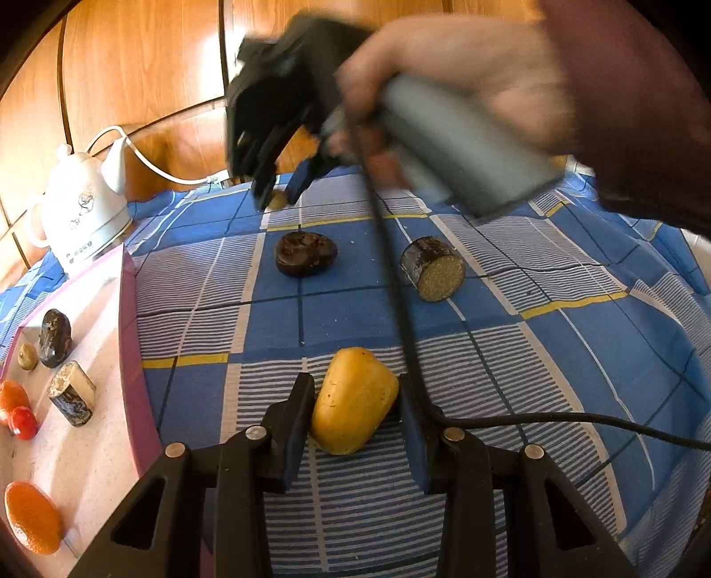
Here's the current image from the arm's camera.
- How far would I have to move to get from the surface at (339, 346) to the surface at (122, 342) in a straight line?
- The surface at (122, 342) lies at a distance from the surface at (339, 346) of about 4.9 inches.
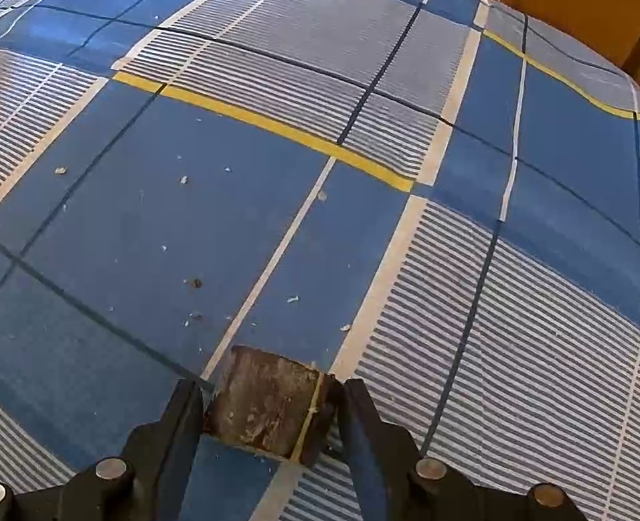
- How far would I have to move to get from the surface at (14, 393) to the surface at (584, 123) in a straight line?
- The surface at (584, 123) lies at a distance from the surface at (14, 393) of about 12.7 inches.
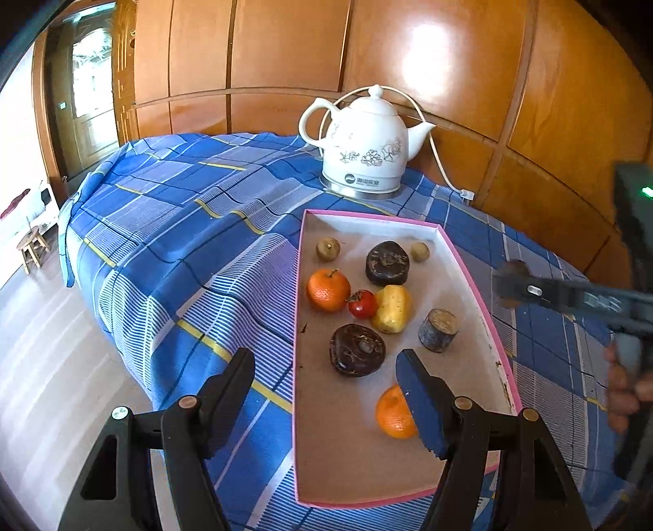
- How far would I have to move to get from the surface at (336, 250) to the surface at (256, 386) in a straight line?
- The surface at (256, 386) lies at a distance from the surface at (336, 250) of about 6.3 inches.
